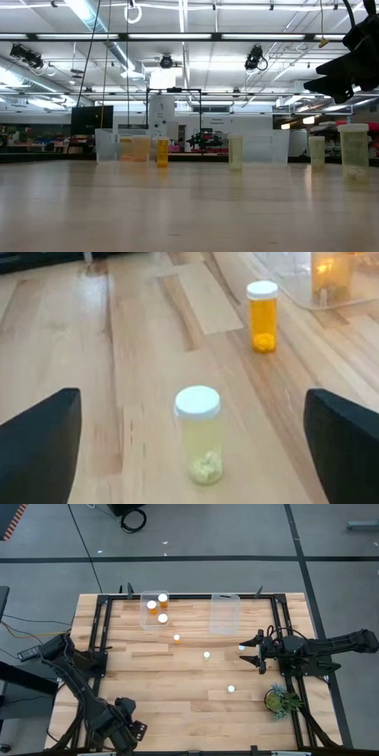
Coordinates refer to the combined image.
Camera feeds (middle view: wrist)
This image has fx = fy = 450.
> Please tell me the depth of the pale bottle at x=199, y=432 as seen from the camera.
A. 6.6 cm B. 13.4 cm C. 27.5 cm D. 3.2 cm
C
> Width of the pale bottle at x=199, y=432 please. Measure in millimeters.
24 mm
